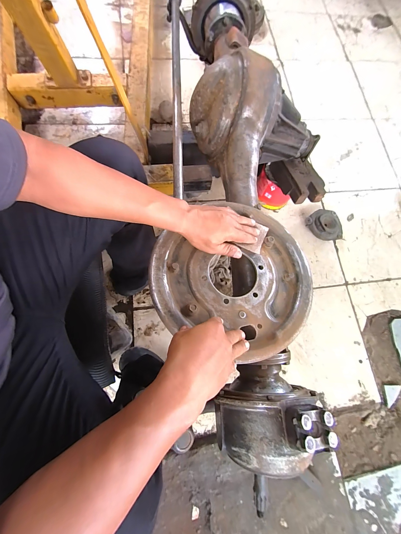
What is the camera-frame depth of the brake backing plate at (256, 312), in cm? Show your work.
Opposite edges: (149, 284), (312, 284)
Physical size across the view ≈ 30.1 cm
Size in the image = 312 - 149 = 163 px
Focal length ≈ 210 px
Depth = focal length * physical size / size in the image = 210 * 30.1 / 163 = 38.8 cm
